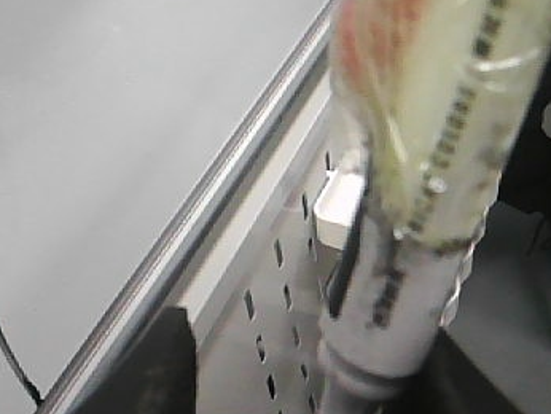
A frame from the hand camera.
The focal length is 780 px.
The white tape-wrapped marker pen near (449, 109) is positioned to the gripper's right.
